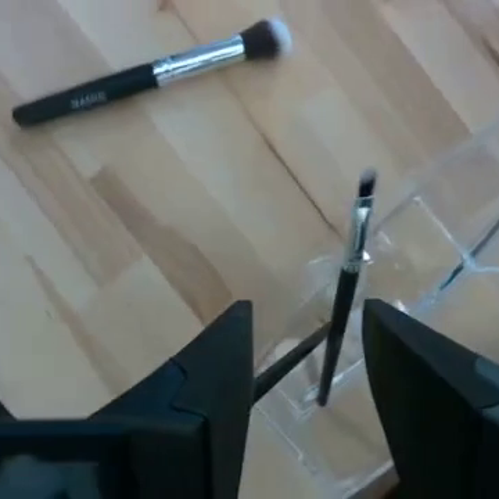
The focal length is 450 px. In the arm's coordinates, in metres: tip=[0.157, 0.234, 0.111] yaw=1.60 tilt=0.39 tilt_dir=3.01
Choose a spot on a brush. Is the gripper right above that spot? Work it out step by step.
Brush: at (262, 42)
Spot straight below the gripper: (278, 288)
Offset right in the picture ≈ -0.009 m
Offset up in the picture ≈ 0.123 m
Picture right, in the arm's axes = (cos(yaw), sin(yaw)) = (cos(1.60), sin(1.60)) = (-0.029, 1.000)
Picture up, in the arm's axes = (-sin(yaw), cos(yaw)) = (-1.000, -0.029)
Move = offset right * picture right + offset up * picture up = -0.009 * (-0.029, 1.000) + 0.123 * (-1.000, -0.029) = (-0.123, -0.013) m
Goal = tip + move = (0.157, 0.234) + (-0.123, -0.013) = (0.034, 0.221) m
Distance to move = sqrt((-0.123)^2 + (-0.013)^2) = 0.124 m
Lined up (within 0.02 m)? 0.124 >= 0.02, so no
